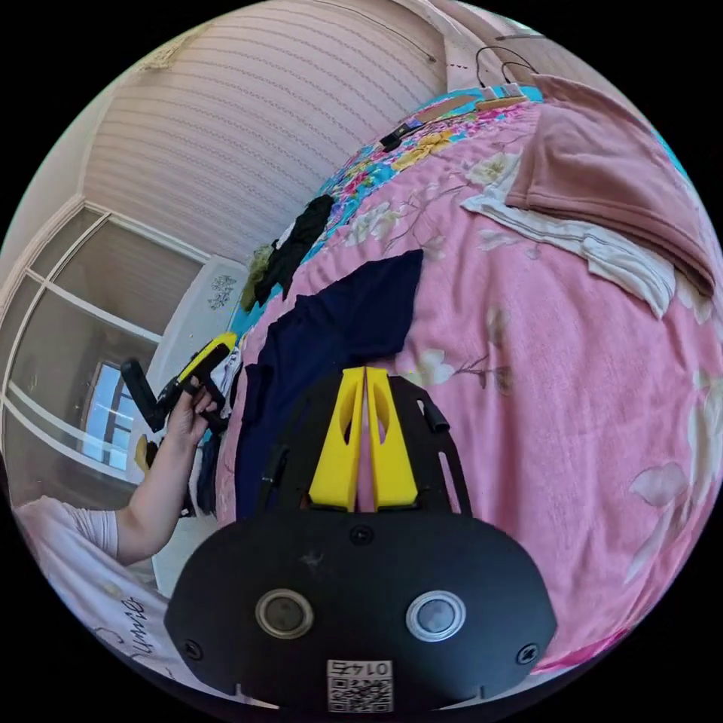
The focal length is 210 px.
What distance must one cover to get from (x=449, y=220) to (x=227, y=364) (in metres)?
0.714

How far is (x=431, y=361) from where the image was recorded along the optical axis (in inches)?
6.69

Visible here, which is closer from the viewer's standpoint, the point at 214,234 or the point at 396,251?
the point at 396,251

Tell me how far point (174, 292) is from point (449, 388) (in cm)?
189.0

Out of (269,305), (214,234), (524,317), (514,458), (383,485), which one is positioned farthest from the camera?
(214,234)

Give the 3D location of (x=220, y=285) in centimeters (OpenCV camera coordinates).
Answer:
(-104.6, -62.4, 132.6)

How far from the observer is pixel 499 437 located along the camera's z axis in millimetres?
111

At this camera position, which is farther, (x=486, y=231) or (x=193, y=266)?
(x=193, y=266)

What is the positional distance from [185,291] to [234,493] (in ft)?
5.206

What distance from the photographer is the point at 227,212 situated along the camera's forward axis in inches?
44.18

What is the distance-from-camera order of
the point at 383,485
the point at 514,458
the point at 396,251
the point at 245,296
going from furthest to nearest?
the point at 245,296
the point at 396,251
the point at 514,458
the point at 383,485

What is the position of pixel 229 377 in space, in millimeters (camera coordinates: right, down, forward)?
(-442, 30, 644)

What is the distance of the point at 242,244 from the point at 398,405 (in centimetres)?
190.1

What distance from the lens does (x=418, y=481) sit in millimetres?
62

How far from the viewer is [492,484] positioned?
0.104 meters

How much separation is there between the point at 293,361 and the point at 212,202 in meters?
1.637

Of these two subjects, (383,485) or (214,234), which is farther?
(214,234)

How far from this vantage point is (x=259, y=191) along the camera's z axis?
41.35 inches

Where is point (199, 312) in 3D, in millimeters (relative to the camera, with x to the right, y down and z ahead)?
(-1081, -377, 1164)

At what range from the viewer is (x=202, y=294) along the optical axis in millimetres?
1216

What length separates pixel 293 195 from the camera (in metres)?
1.122

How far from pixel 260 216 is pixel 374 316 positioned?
1.617 metres

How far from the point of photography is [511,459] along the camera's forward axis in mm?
100
